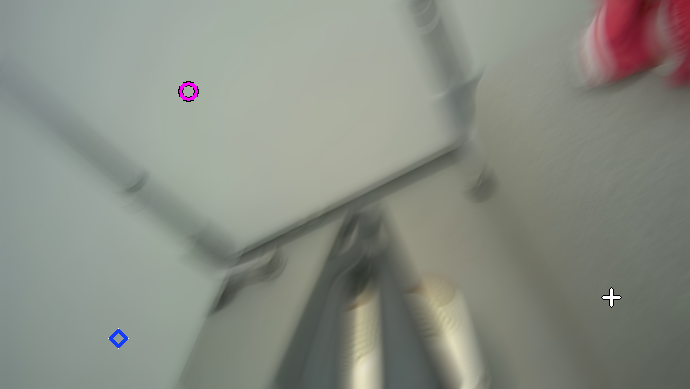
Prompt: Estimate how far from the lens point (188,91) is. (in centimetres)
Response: 76.9 centimetres

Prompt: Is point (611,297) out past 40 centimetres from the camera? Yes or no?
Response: no

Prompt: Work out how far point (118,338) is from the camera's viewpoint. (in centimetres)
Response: 69.6 centimetres

